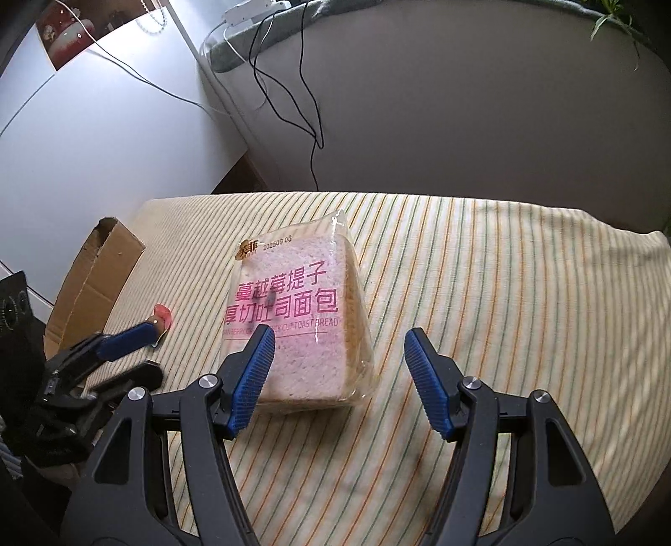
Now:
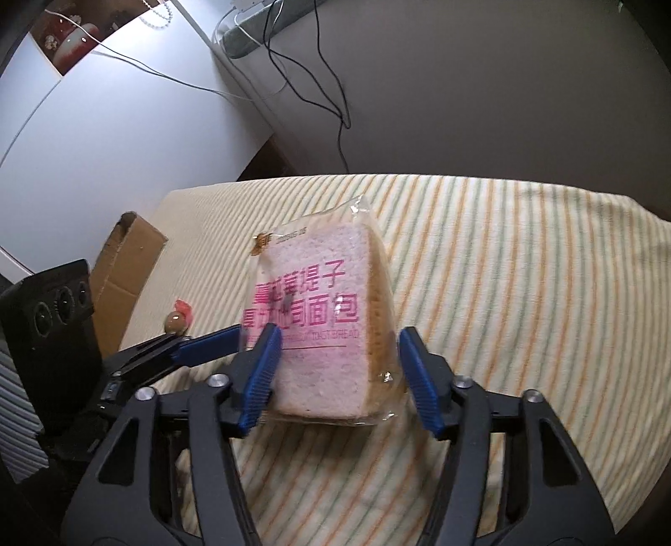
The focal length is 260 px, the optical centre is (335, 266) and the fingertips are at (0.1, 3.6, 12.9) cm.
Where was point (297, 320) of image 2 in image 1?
[282, 313]
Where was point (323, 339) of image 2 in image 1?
[305, 328]
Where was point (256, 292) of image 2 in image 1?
[239, 291]
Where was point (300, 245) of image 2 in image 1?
[281, 251]
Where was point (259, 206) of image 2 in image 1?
[238, 218]
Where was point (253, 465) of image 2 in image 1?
[235, 461]
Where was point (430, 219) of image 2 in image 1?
[395, 232]
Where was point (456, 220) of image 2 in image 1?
[418, 233]
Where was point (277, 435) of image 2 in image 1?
[258, 429]
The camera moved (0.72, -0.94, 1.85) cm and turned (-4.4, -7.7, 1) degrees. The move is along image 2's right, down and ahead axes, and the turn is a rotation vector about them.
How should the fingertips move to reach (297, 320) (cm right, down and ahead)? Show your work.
Match in image 1: (282, 313)
Lens distortion: small
With the camera's turn undone = (282, 313) rotated by (4.4, 7.7, -1) degrees = (319, 293)
Parallax in y = 293 - 320 = -27 px
Pixels from centre = 293 - 266 = 27 px
Depth = (focal length * move down - pixels from centre * move ahead) / parallax = (260 * (-0.94) - 27 * 1.85) / (-27) = (-244.4 - 49.95) / (-27) = -294.35 / (-27) = 10.9 cm
Right of the camera = (x - centre x) * depth / focal length = (297 - 335) * 10.9 / 260 = -1.6 cm
Down from the camera = (y - centre y) * depth / focal length = (320 - 266) * 10.9 / 260 = 2.3 cm
Offset = (right, down, depth) - fingertips = (-1.6, 2.3, 10.9) - (0.1, 3.6, 12.9) = (-1.7, -1.3, -2.0) cm
Between the fingers? no
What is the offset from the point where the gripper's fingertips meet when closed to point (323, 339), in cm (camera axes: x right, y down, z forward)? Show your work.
Match in image 1: (305, 328)
Lens distortion: small
With the camera's turn undone = (305, 328) rotated by (4.4, 7.7, -1) degrees = (341, 307)
Parallax in y = 307 - 339 = -32 px
Pixels from centre = 307 - 266 = 41 px
Depth = (focal length * move down - pixels from centre * move ahead) / parallax = (260 * (-0.94) - 41 * 1.85) / (-32) = (-244.4 - 75.85) / (-32) = -320.25 / (-32) = 10.0 cm
Right of the camera = (x - centre x) * depth / focal length = (323 - 335) * 10.0 / 260 = -0.5 cm
Down from the camera = (y - centre y) * depth / focal length = (339 - 266) * 10.0 / 260 = 2.8 cm
Offset = (right, down, depth) - fingertips = (-0.5, 2.8, 10.0) - (0.1, 3.6, 12.9) = (-0.6, -0.8, -2.9) cm
Between the fingers? maybe
